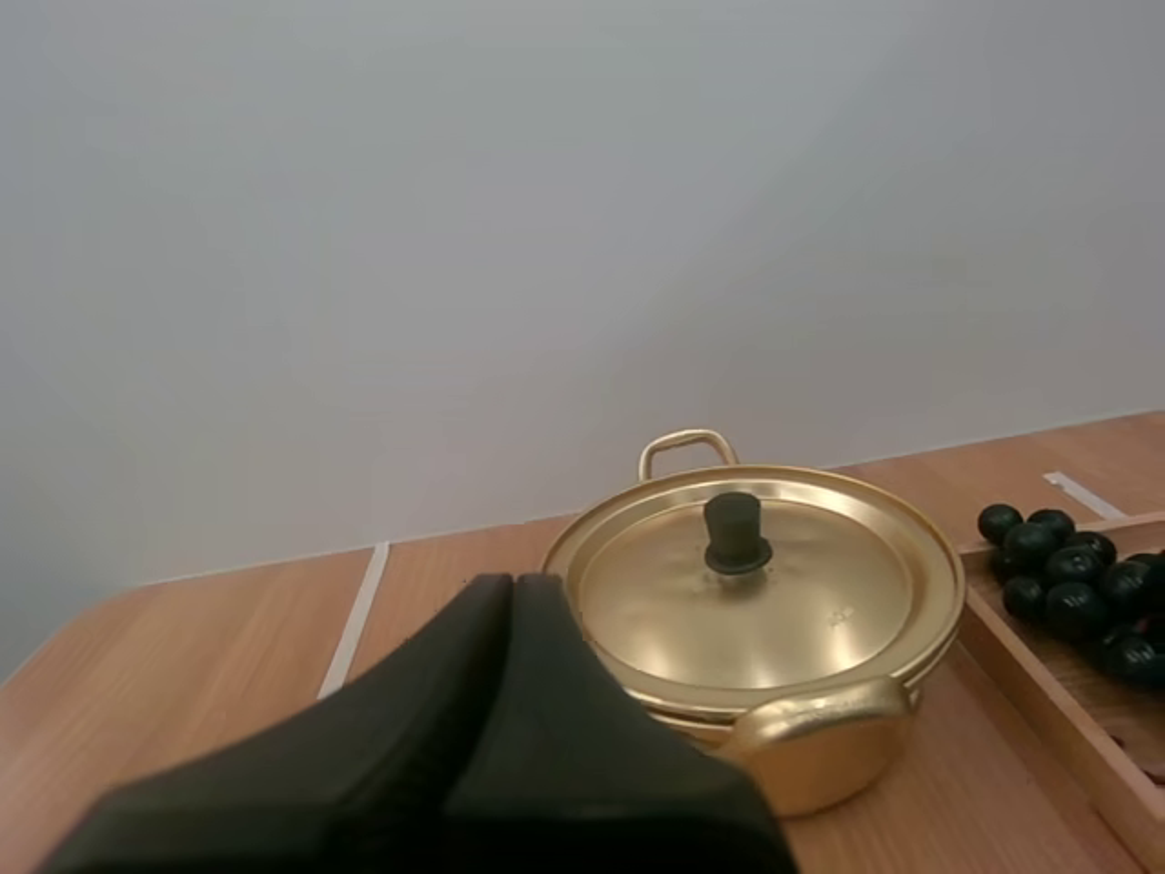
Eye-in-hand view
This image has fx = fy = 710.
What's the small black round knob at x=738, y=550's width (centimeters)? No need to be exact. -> The true width of the small black round knob at x=738, y=550 is 2 cm.
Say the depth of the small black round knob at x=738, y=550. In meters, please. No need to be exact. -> The small black round knob at x=738, y=550 appears at a camera distance of 0.28 m.
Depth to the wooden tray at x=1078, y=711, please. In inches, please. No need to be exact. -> From where the picture was taken, the wooden tray at x=1078, y=711 is about 10 in away.
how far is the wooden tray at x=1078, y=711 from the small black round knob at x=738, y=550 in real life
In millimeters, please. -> Between the small black round knob at x=738, y=550 and the wooden tray at x=1078, y=711, the distance is 136 mm.
